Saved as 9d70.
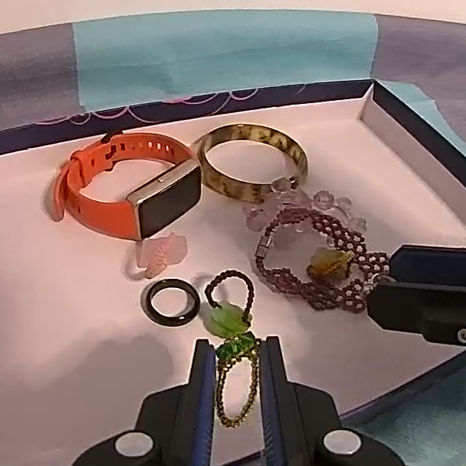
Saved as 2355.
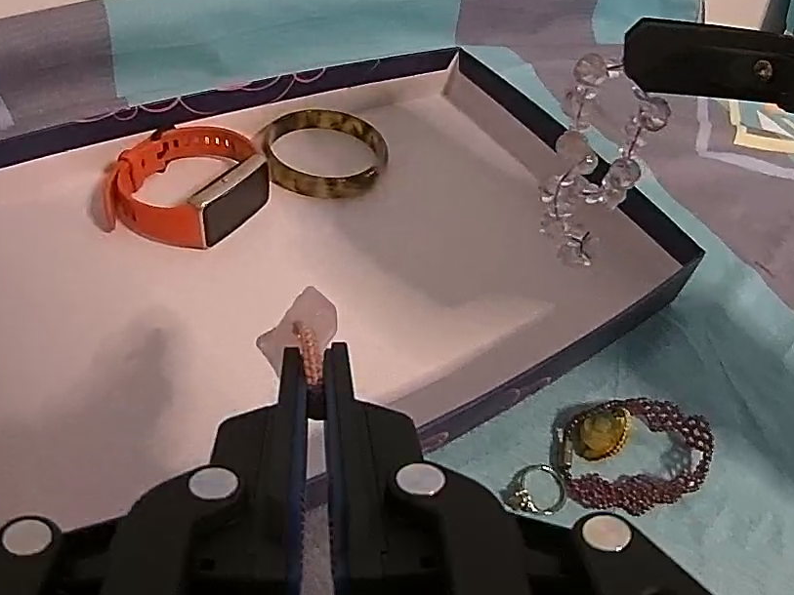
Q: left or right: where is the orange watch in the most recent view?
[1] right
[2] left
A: 2
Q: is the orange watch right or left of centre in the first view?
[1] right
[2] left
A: 2
